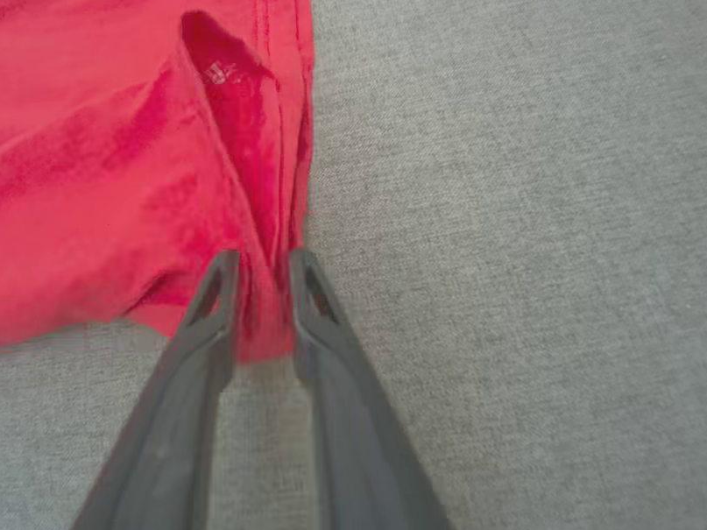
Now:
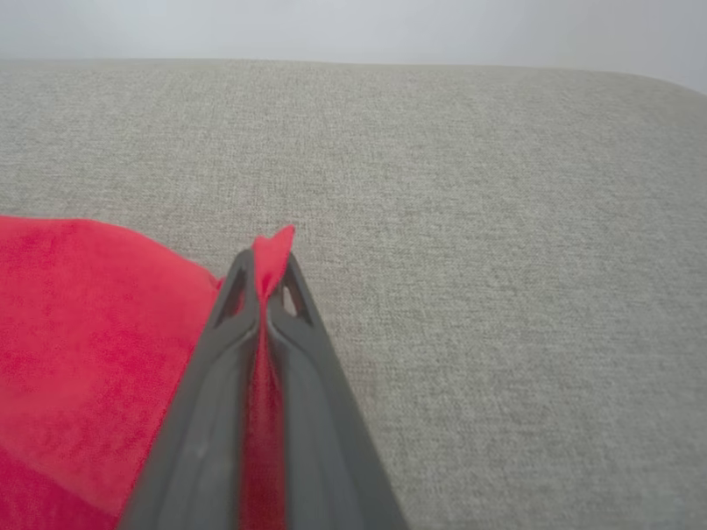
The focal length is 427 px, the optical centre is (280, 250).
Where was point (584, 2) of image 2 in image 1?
out of view
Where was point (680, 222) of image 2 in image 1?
out of view
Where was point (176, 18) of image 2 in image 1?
out of view
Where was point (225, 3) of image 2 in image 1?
out of view
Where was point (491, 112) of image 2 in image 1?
out of view
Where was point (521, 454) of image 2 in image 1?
out of view
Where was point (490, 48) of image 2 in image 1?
out of view
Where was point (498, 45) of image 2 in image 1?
out of view
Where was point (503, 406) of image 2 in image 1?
out of view
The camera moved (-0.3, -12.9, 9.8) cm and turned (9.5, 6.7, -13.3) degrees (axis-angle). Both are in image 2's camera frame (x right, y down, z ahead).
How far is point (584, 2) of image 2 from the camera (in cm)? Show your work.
Match in image 1: out of view, so can't triangulate
Depth by eye ≈ 36.2 cm
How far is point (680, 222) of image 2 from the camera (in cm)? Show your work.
Match in image 1: out of view, so can't triangulate
Depth by eye ≈ 16.7 cm
